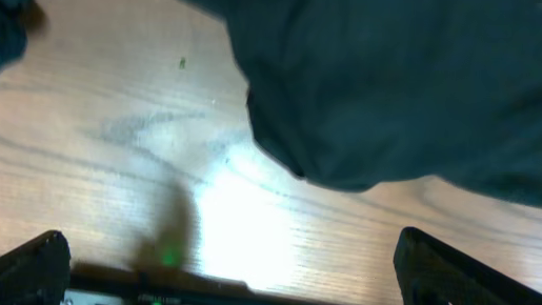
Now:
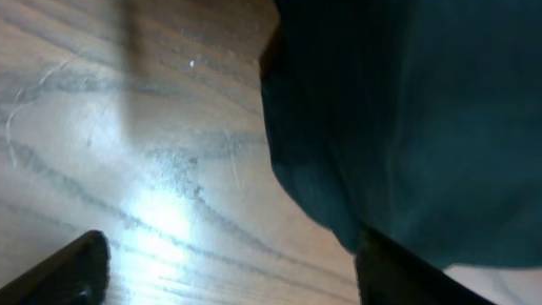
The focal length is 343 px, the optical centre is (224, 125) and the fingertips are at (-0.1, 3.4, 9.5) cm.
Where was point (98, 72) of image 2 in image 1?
[172, 111]
